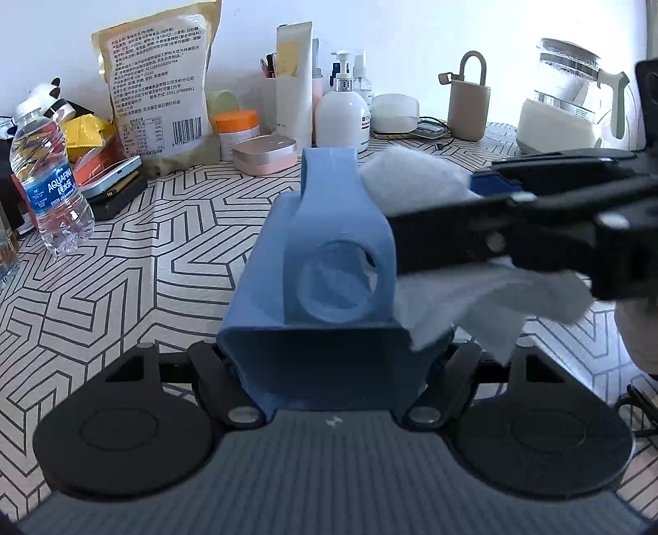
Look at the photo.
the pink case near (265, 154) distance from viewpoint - 313 mm
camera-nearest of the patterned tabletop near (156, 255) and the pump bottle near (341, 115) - The patterned tabletop
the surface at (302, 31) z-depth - 284 mm
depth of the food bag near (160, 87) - 258 mm
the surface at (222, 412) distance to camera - 61 mm
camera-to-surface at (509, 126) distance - 628 mm
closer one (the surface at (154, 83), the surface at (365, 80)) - The surface at (154, 83)
